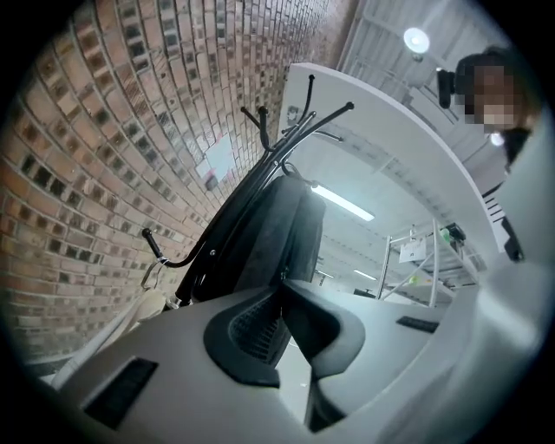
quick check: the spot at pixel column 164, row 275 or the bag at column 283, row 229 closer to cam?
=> the bag at column 283, row 229
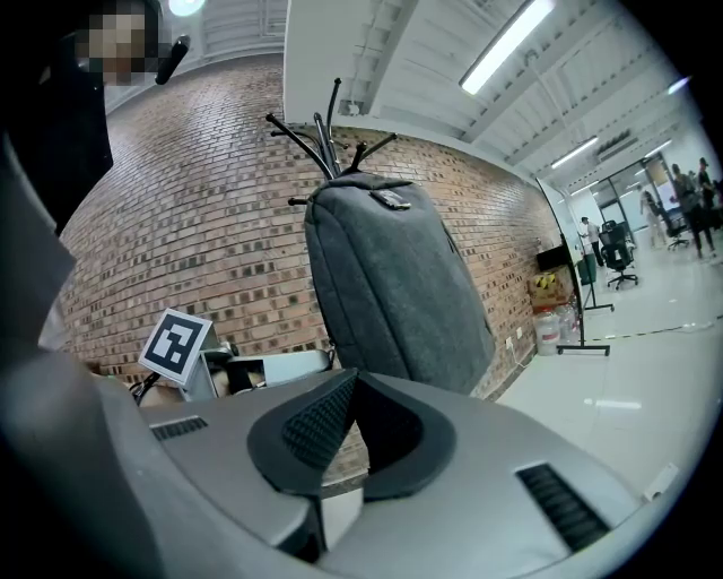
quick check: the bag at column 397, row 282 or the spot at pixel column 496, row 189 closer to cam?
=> the bag at column 397, row 282
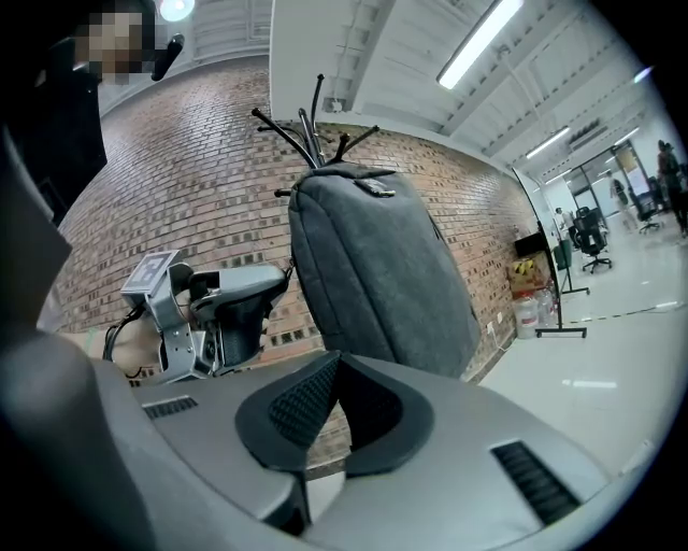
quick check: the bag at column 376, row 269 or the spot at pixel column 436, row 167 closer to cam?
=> the bag at column 376, row 269
